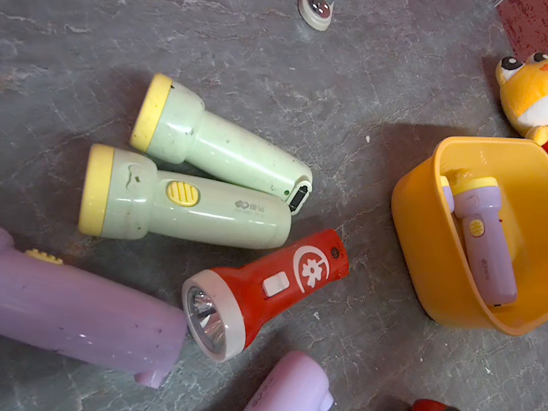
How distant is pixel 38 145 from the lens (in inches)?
8.11

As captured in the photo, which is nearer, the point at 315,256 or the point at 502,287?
the point at 315,256

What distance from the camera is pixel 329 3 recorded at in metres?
0.360

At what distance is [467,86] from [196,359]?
0.499 metres

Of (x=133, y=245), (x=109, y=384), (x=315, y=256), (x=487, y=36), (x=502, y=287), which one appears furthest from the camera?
(x=487, y=36)

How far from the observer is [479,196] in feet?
1.123

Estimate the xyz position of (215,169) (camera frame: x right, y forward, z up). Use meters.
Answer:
(-0.037, 0.225, 0.021)

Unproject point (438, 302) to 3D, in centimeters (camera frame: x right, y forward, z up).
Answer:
(14.0, 28.2, -7.8)

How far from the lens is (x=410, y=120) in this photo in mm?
397

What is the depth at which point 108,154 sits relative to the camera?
17.7cm

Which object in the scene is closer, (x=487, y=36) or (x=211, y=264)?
(x=211, y=264)

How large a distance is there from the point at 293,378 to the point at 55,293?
0.421ft

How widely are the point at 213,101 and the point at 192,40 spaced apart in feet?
0.169

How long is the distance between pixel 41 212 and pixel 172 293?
8.1 centimetres

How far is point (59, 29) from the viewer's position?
0.776 feet

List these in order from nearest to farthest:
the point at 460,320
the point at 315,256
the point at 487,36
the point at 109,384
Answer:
the point at 109,384, the point at 315,256, the point at 460,320, the point at 487,36

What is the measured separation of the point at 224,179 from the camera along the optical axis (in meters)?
0.232

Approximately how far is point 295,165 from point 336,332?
0.399 feet

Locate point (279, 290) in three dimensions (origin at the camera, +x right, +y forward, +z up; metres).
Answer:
(0.004, 0.203, -0.048)

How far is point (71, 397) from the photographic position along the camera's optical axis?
171 millimetres

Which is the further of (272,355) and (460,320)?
(460,320)

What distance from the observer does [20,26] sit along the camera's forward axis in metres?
0.225

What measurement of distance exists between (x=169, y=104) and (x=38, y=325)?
0.122 m
